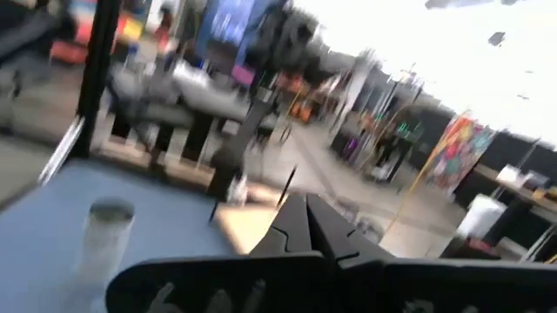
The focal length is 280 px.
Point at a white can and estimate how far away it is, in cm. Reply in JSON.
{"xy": [109, 222], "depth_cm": 35.5}
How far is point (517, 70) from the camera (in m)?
3.627
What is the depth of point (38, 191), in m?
0.546
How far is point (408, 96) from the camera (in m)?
4.502
